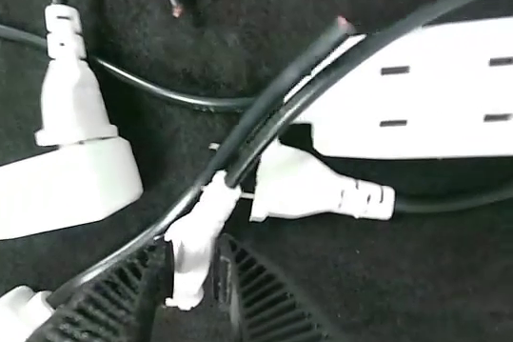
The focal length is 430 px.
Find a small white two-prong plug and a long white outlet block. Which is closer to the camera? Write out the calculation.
Small white two-prong plug: pixel (209, 206), depth ≈ 12.2 cm
Long white outlet block: pixel (438, 81), depth ≈ 9.5 cm
Comparison: 9.5 < 12.2
Closer to the camera: long white outlet block
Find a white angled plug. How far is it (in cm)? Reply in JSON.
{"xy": [47, 193], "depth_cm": 12.4}
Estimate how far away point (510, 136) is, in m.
0.094
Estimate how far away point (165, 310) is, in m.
0.152
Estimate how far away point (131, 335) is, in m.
0.095
